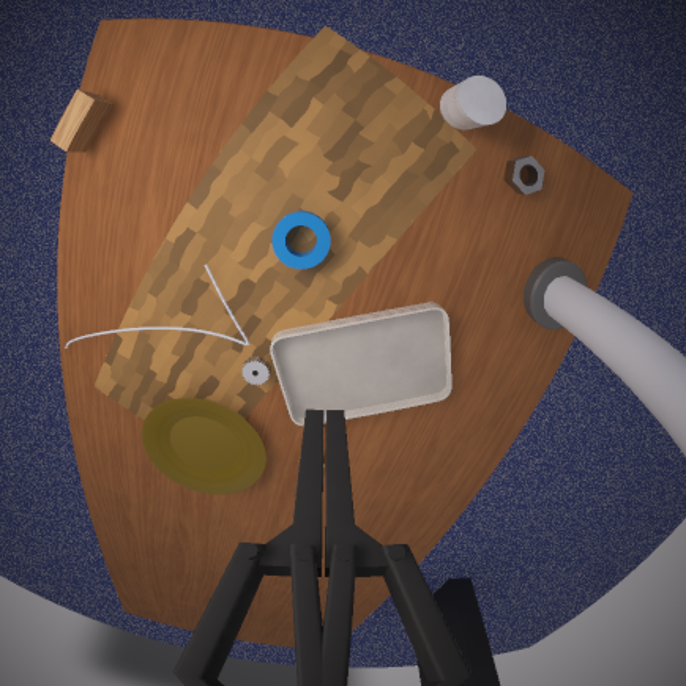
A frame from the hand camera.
Q: How close are the fingertips to the tray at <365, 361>, distance-wise? Reply in plain English.
A: Distance from the claw tips to the tray is estimated at 11.8 inches.
Q: Closer to the jaws, the block or is it the cylinder? Reply in plain English.
A: Between the block and the cylinder, the closer to the fingers is the cylinder.
Q: What left-right shift would put the TCP in line with the roll of tape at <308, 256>? Reply in plain English.
A: Relative to the jaws, the side-to-side position of the roll of tape is 0.7 inches left.
Q: my fingertips and the nut at <532, 174>: how far apart? Reply in plain English.
A: The nut at <532, 174> lies roughly 14.5 inches from the fingertips.
Q: Is the gear within a radius of 20 inches around the gripper fingertips? Return a boolean.
A: true
Q: Estimate the distance from the fingertips to the plate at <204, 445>. Reply in plain English.
A: Distance from the fingertips to the plate: 16.0 inches.
Q: State the lateral offset of point <216, 155> with respect to the gripper tips. Reply in plain English.
A: With respect to the gripper tips, the lateral displacement of point <216, 155> is 4.4 inches left.
